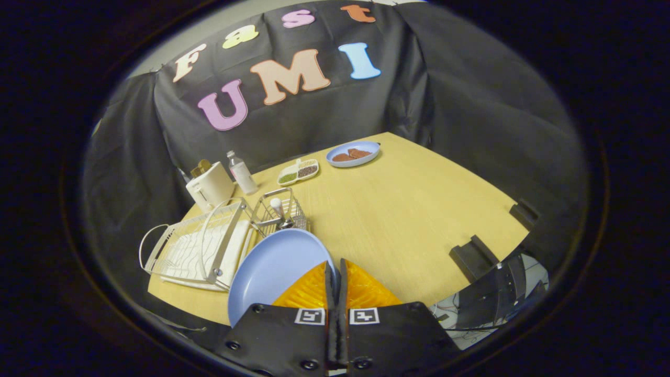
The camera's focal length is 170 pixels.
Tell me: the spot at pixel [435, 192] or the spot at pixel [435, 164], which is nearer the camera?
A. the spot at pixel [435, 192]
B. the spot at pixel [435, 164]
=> A.
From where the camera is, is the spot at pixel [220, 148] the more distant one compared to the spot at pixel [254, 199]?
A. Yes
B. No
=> A.
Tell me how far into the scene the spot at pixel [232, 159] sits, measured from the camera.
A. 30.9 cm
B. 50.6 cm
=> B.
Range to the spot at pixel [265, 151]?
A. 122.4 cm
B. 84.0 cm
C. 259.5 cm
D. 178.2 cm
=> B.
